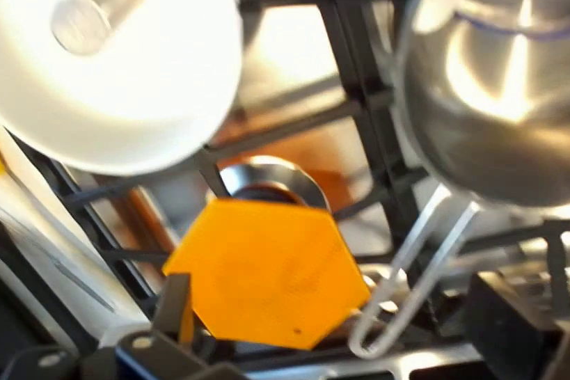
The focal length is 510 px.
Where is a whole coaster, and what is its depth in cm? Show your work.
Pixel: (273, 275)
Endpoints: (169, 259), (366, 286)
Size in the image = √((366 - 169)² + (286 - 259)²) = 199 px
Physical size ≈ 18.1 cm
Distance from the camera = focal length · physical size / size in the image = 510 · 18.1 / 199 = 46.4 cm
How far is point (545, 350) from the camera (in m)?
0.123
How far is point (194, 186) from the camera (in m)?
0.494
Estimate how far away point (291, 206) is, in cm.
42.1
